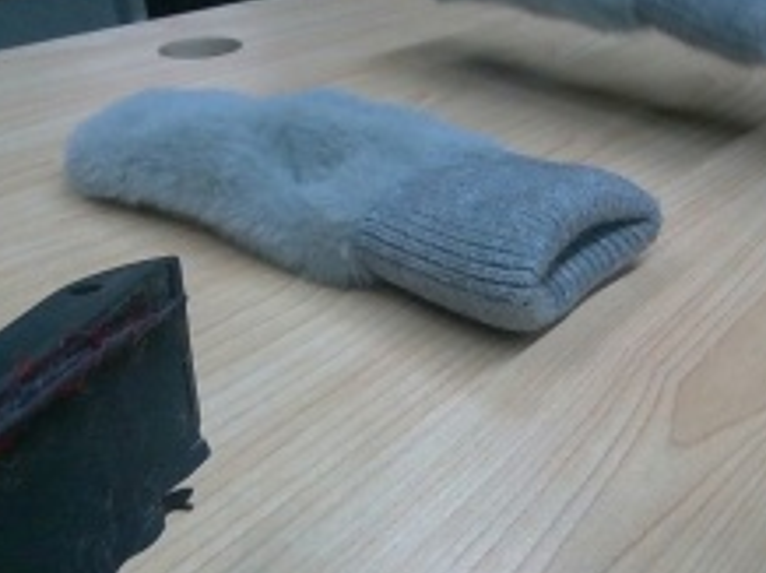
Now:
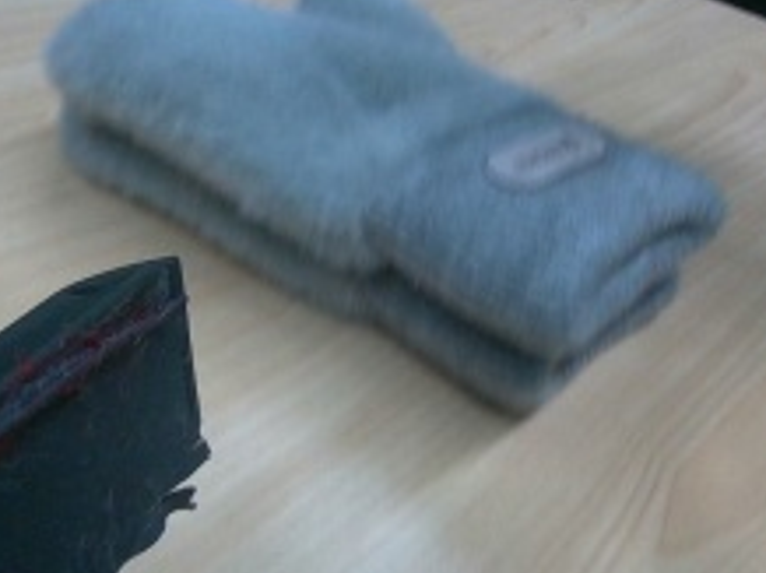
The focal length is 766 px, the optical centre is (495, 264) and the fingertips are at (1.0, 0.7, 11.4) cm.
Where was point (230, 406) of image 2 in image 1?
[237, 366]
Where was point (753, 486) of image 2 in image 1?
[758, 386]
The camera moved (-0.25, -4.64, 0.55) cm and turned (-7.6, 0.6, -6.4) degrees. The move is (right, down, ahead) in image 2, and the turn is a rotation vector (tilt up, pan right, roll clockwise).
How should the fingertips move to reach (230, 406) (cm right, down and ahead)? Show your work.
Same point in image 1: (237, 366)
Lens distortion: small
With the camera's turn undone = (237, 366) rotated by (7.6, -0.6, 6.4) degrees = (226, 235)
Parallax in y = 235 − 406 = -171 px
Pixels from centre = 235 − 264 = -29 px
Depth = (focal length × move down − pixels from centre × move ahead) / parallax = (766 × (-4.64) − (-29) × 0.55) / (-171) = (-3554.24 − (-15.95)) / (-171) = -3538.29 / (-171) = 20.7 cm
Right of the camera = (x − centre x) × depth / focal length = (230 − 495) × 20.7 / 766 = -7.2 cm
Down from the camera = (y − centre y) × depth / focal length = (406 − 264) × 20.7 / 766 = 3.8 cm
From the fingertips = (right, down, depth) − fingertips = (-7.2, 3.8, 20.7) − (1.0, 0.7, 11.4) = (-8.2, 3.1, 9.3) cm
Would closing now pinch that exact spot? no
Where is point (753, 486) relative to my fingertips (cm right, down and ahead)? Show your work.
Same point in image 1: (758, 386)
Lens distortion: small
With the camera's turn undone = (758, 386) rotated by (7.6, -0.6, 6.4) degrees = (736, 311)
Parallax in y = 311 − 486 = -175 px
Pixels from centre = 311 − 264 = 47 px
Depth = (focal length × move down − pixels from centre × move ahead) / parallax = (766 × (-4.64) − 47 × 0.55) / (-175) = (-3554.24 − 25.85) / (-175) = -3580.09 / (-175) = 20.5 cm
Right of the camera = (x − centre x) × depth / focal length = (753 − 495) × 20.5 / 766 = 6.9 cm
Down from the camera = (y − centre y) × depth / focal length = (486 − 264) × 20.5 / 766 = 5.9 cm
From the fingertips = (right, down, depth) − fingertips = (6.9, 5.9, 20.5) − (1.0, 0.7, 11.4) = (5.9, 5.2, 9.1) cm
Would closing now pinch that exact spot? no
